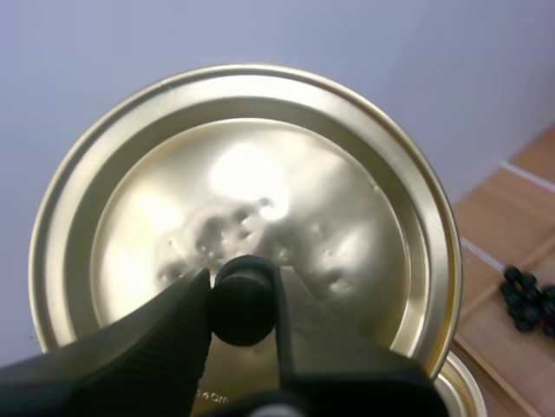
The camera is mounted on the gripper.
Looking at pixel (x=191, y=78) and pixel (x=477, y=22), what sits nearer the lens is pixel (x=191, y=78).
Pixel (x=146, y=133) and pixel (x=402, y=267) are 0.124 meters apart.
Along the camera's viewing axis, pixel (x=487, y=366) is 0.419 meters out.
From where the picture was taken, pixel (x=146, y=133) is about 0.139 meters away.
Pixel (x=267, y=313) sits 0.114 meters from the camera.
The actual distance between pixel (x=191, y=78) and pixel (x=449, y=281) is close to 0.137 meters.
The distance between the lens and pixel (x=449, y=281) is 0.144 meters.
